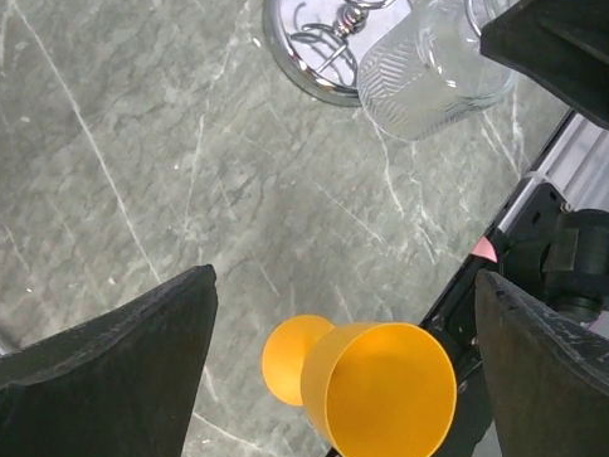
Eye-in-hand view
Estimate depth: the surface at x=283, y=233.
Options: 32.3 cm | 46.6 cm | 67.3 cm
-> 46.6 cm
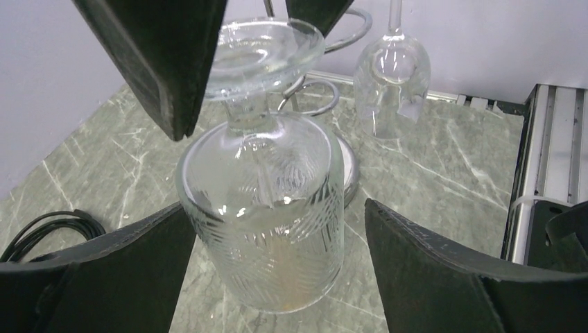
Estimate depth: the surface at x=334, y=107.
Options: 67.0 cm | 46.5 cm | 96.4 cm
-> 46.5 cm
